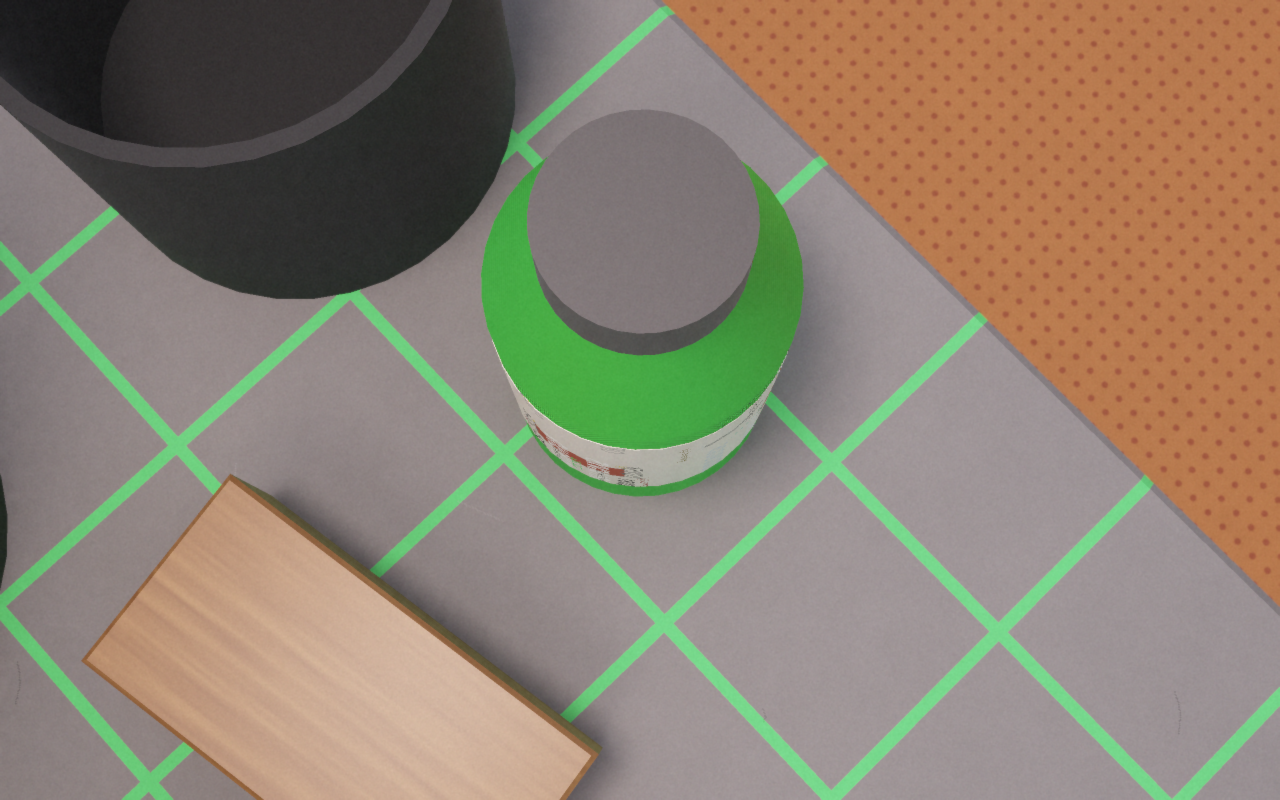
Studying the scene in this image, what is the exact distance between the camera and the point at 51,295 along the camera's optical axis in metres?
0.29

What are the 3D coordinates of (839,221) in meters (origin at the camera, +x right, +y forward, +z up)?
(0.039, 0.297, 0.035)

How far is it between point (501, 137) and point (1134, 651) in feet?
0.50

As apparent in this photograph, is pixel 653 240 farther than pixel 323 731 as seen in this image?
No

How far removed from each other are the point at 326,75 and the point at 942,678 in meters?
0.16

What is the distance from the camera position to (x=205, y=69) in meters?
0.30

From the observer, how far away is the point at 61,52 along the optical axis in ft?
0.91

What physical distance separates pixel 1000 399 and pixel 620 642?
0.09 metres

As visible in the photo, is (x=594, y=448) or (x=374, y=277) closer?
(x=594, y=448)

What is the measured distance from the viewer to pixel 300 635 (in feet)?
0.82

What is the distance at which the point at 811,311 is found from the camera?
0.29m

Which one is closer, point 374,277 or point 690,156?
point 690,156

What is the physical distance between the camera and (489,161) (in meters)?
0.29

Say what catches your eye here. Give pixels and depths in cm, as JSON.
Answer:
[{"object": "bottle", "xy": [642, 301], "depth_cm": 19.4}]

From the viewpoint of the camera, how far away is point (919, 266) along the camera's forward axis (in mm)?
295

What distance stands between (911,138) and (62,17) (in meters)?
0.96

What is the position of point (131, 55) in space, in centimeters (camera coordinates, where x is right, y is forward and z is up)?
(-9.9, 29.9, 6.7)

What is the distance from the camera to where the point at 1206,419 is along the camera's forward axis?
1.14 metres
